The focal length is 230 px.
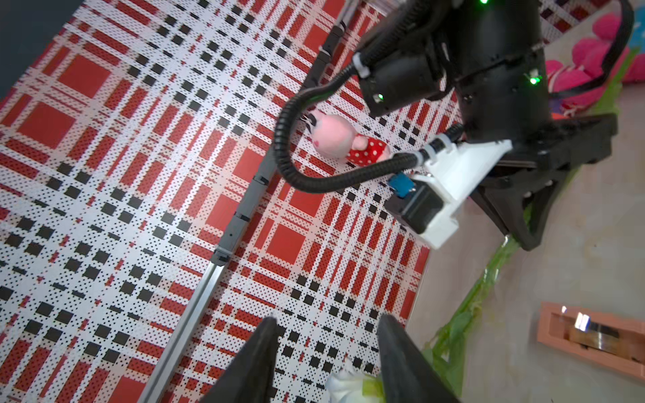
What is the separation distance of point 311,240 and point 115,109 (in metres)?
0.487

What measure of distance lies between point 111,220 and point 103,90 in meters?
0.250

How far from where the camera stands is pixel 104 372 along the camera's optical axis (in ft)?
1.358

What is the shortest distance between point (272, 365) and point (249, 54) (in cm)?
63.2

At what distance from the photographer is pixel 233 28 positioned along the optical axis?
55.1 cm

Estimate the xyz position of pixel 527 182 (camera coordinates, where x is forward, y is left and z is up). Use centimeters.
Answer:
(17.2, -15.2, 1.2)

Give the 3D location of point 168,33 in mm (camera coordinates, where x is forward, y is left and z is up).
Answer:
(510, 356, 350)

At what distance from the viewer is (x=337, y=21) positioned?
1.930ft

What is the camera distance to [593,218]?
0.306 meters

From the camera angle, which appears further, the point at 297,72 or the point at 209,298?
the point at 297,72

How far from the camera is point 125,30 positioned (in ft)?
1.593

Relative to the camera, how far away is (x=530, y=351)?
30.4 centimetres

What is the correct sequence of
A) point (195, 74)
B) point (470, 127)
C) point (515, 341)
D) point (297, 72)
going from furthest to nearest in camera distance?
point (297, 72) → point (195, 74) → point (515, 341) → point (470, 127)

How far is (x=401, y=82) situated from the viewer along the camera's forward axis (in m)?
0.190

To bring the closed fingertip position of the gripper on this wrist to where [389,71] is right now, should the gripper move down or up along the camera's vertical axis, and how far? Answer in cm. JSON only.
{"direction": "up", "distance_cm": 15.1}

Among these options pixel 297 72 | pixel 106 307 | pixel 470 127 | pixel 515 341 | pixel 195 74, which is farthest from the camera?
pixel 297 72

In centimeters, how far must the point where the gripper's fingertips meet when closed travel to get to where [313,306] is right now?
47.7

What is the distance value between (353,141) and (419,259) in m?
0.359

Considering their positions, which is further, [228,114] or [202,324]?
[228,114]

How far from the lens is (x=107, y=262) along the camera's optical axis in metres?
0.434

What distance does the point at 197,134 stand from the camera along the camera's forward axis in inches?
19.77

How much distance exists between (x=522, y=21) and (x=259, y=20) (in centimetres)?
60.8

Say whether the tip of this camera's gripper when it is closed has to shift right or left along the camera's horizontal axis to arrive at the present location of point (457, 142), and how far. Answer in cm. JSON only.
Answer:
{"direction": "right", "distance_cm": 11.2}

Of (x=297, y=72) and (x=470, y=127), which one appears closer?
(x=470, y=127)

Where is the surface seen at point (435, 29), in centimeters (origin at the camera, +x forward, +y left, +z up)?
(16.8, -8.1, 11.8)

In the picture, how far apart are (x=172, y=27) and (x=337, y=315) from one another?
73.5cm

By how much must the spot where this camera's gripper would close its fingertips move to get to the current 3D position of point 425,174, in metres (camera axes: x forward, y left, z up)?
(0.084, -0.078, 0.068)
